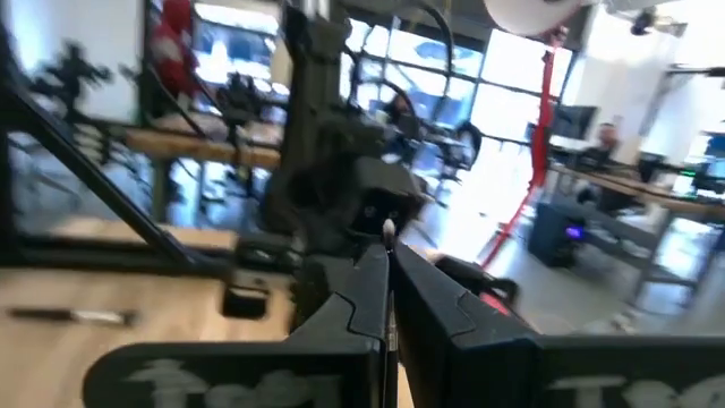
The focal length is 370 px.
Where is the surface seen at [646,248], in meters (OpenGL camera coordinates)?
(2.152, -0.364, -2.741)

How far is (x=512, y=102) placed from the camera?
16.003ft

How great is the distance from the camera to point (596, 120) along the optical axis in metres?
3.60

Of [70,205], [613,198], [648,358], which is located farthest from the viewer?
[613,198]

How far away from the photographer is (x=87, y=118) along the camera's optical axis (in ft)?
4.75

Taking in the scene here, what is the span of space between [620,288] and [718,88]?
6.672 feet

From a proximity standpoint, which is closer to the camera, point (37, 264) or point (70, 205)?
point (37, 264)

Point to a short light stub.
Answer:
(389,230)

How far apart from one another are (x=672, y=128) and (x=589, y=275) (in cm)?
161.5

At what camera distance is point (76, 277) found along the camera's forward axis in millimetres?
493

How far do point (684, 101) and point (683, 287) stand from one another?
1654mm

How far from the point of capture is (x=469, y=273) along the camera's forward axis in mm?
265

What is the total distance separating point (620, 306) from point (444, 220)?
5.510 ft

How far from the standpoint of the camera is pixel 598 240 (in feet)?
10.36

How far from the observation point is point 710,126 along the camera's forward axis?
328.9 cm

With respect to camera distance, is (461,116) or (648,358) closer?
(648,358)

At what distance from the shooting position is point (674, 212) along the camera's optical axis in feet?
8.48

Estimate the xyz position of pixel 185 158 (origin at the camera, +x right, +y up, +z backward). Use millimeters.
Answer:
(-690, 167, -1449)
